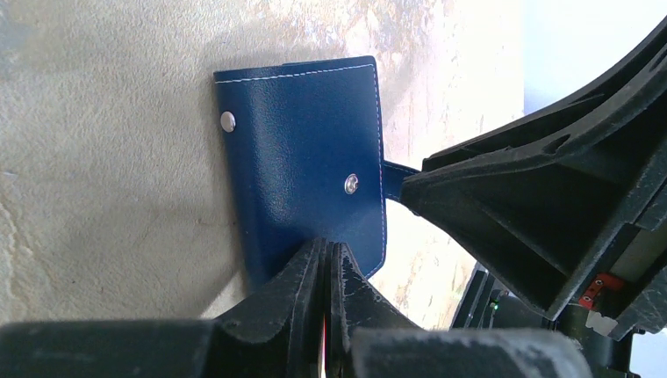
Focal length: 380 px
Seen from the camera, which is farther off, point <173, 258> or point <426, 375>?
point <173, 258>
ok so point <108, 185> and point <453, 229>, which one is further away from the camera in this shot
point <453, 229>
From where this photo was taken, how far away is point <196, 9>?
4.7 in
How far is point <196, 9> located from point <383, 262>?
5.5 in
